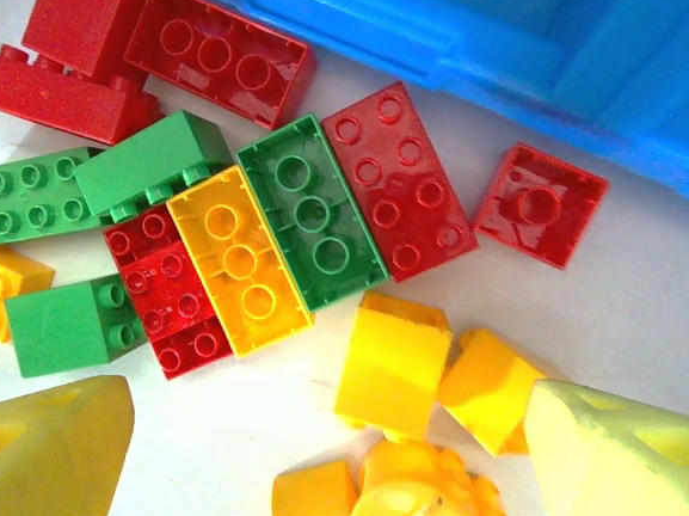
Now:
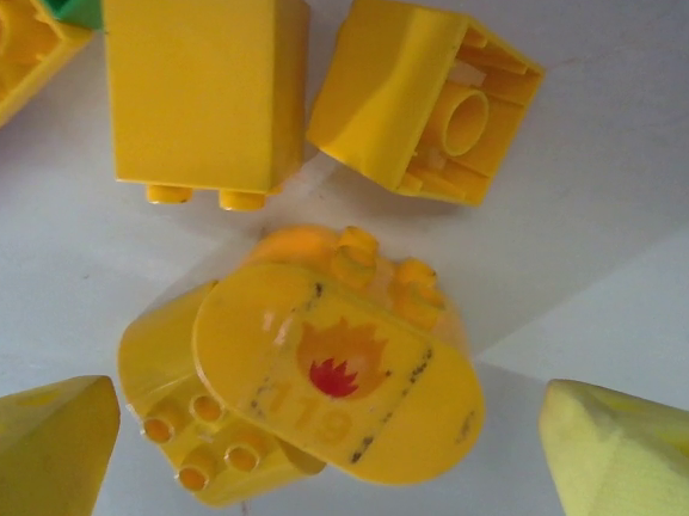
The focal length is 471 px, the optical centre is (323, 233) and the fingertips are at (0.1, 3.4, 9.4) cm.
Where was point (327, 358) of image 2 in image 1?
out of view
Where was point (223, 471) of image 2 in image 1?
out of view
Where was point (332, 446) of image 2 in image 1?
out of view
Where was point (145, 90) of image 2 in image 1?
[364, 373]
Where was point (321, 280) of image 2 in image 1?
[441, 495]
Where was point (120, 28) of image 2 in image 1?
[359, 338]
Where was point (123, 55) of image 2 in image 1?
[357, 355]
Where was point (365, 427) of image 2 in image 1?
out of view
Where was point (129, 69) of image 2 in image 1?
[358, 362]
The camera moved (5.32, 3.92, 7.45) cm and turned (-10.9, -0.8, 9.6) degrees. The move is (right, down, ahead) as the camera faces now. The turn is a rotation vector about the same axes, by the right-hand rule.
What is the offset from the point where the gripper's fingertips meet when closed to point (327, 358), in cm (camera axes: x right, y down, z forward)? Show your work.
Match in image 1: out of view, so can't triangulate
Depth by eye: about 9.5 cm
Right of the camera = (x - centre x) * depth / focal length = (327 - 323) * 9.5 / 471 = 0.1 cm
Down from the camera = (y - centre y) * depth / focal length = (358 - 233) * 9.5 / 471 = 2.5 cm
From the fingertips = (right, down, depth) - fingertips = (0.1, 2.5, 9.5) - (0.1, 3.4, 9.4) = (0.0, -0.9, 0.1) cm
Between the fingers? yes
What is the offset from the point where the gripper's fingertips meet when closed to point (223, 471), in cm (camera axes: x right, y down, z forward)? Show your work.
Match in image 1: out of view, so can't triangulate
Depth by eye: about 12.3 cm
Right of the camera = (x - centre x) * depth / focal length = (223 - 323) * 12.3 / 471 = -2.6 cm
Down from the camera = (y - centre y) * depth / focal length = (471 - 233) * 12.3 / 471 = 6.2 cm
From the fingertips = (right, down, depth) - fingertips = (-2.6, 6.2, 12.3) - (0.1, 3.4, 9.4) = (-2.7, 2.8, 2.9) cm
Between the fingers? no
